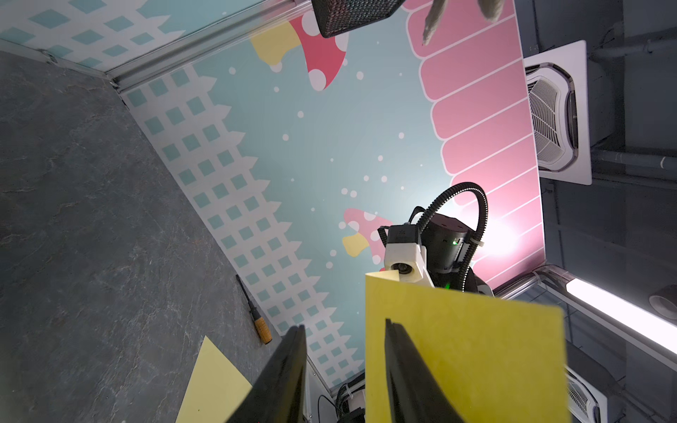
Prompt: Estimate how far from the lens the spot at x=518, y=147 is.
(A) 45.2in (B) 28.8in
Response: B

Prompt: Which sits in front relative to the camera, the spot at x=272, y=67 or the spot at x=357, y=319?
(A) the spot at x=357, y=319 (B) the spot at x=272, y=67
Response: B

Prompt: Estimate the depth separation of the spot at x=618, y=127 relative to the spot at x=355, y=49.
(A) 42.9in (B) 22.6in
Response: A

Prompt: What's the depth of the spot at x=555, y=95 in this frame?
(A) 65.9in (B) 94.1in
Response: A

